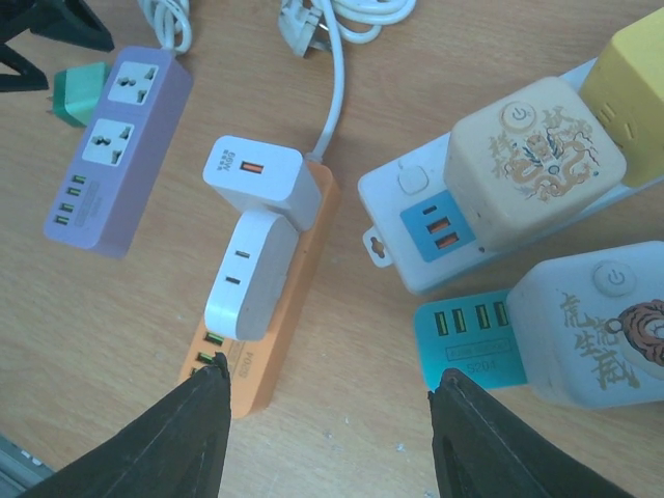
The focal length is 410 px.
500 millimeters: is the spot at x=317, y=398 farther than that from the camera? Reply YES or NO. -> NO.
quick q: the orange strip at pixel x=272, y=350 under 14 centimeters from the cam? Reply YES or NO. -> NO.
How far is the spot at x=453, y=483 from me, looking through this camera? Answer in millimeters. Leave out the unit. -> 82
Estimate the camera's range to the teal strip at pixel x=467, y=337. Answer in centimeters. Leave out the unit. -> 21.3
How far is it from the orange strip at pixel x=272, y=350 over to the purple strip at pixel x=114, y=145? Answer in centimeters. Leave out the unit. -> 18.7
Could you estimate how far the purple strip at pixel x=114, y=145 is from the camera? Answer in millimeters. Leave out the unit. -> 289
